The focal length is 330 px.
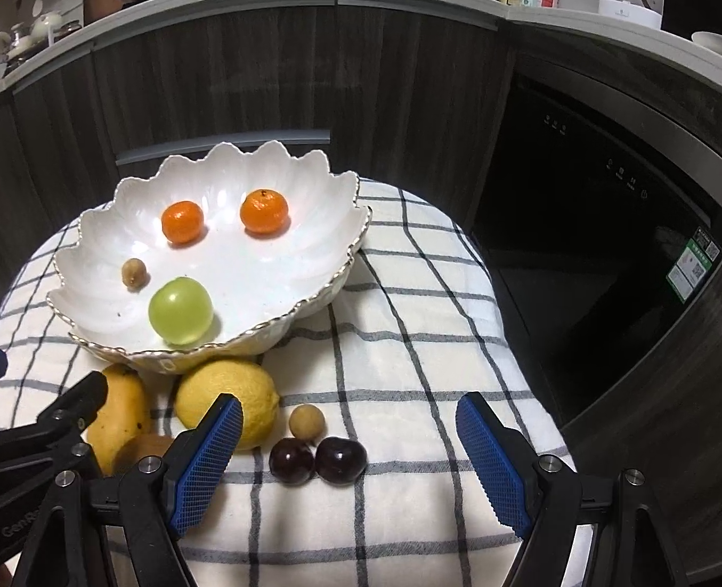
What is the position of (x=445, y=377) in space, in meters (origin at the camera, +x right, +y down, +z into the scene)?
(0.062, 0.061, 0.229)

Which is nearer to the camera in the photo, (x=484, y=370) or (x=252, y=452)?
(x=252, y=452)

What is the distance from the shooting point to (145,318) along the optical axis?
0.235m

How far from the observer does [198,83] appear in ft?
1.869

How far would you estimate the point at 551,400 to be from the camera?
0.528 m

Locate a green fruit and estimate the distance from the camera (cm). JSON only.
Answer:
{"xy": [180, 312], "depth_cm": 19.9}

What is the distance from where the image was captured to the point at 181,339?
20.4 centimetres

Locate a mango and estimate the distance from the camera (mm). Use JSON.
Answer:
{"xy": [122, 414], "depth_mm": 154}

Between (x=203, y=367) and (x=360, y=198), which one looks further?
(x=360, y=198)

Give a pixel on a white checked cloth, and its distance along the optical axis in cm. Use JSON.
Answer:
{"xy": [424, 324], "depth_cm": 26.3}

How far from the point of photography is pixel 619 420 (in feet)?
1.129

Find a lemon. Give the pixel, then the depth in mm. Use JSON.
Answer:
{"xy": [224, 377], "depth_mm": 162}

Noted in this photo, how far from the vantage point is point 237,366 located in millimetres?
171

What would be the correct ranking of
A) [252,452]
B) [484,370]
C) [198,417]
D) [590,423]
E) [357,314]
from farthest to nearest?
1. [590,423]
2. [357,314]
3. [484,370]
4. [252,452]
5. [198,417]

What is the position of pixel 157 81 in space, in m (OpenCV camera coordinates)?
(-0.463, -0.503, 0.537)

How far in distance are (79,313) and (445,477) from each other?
290mm

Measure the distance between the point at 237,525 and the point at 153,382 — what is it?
0.124m

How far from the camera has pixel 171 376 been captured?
21.0 centimetres

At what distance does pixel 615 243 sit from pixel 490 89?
1.612ft

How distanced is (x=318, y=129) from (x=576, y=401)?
77.8 cm

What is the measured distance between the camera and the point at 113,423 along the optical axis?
148 mm

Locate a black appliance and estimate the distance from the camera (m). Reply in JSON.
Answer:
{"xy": [610, 238], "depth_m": 0.385}

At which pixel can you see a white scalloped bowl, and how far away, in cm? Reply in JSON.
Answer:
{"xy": [94, 238], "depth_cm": 24.4}
